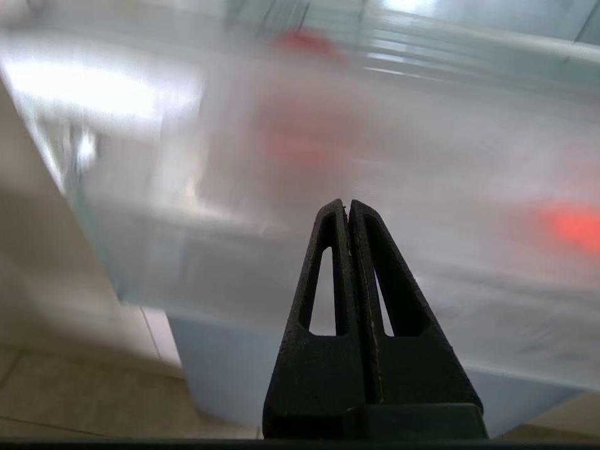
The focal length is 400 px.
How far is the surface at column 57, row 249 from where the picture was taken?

From the lens, the surface at column 57, row 249 is about 0.639 meters away.

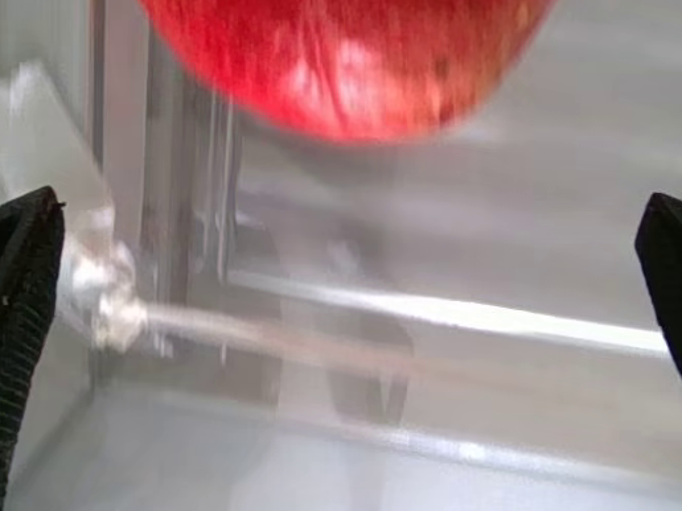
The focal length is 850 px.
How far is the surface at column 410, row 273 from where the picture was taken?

From the lens, the surface at column 410, row 273 is about 0.236 meters away.

